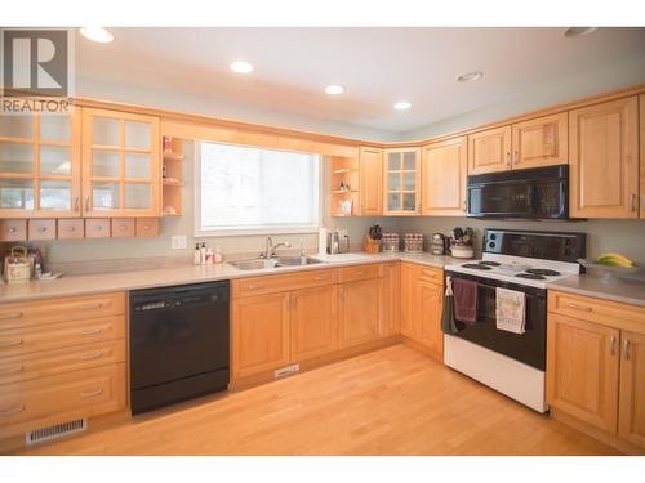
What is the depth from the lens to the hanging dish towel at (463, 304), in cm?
260.6
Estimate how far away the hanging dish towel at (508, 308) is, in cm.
227.1
